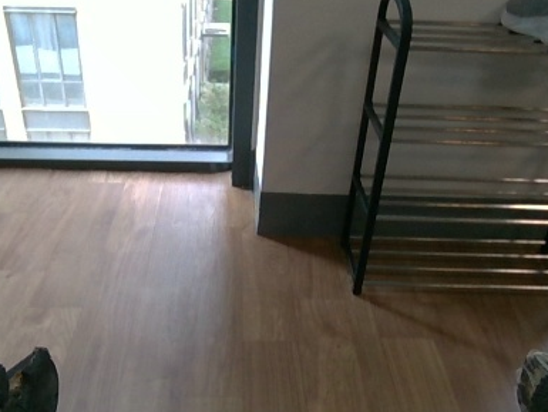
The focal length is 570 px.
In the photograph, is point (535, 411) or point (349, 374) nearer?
point (535, 411)

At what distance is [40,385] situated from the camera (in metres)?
0.087

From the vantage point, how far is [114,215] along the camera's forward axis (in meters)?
1.258

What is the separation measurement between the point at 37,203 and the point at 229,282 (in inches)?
21.58

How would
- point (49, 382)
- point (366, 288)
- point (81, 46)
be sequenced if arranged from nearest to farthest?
point (49, 382), point (366, 288), point (81, 46)

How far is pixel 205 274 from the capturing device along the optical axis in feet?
3.542

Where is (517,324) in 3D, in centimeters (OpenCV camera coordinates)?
(41.8, 20.5, 99.5)

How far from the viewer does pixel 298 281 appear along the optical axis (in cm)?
107.6

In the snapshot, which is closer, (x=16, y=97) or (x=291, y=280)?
(x=291, y=280)

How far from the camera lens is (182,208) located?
130.1cm

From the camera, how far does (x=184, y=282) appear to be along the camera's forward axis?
41.46 inches

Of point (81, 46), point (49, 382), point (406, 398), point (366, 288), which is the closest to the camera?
point (49, 382)

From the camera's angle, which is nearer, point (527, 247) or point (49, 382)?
point (49, 382)

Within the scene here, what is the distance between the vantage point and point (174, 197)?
134.8 cm

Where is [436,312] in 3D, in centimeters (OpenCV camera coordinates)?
(28.3, 18.8, 100.7)

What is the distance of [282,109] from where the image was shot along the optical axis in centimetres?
110.3

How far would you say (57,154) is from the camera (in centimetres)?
149.8

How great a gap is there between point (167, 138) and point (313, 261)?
0.661m

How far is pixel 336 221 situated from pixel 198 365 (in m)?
0.479

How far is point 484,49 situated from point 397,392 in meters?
0.535

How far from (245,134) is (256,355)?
24.98 inches

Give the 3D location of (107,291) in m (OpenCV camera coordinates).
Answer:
(-0.308, 0.158, 1.021)

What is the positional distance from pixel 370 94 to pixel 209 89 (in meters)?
0.607
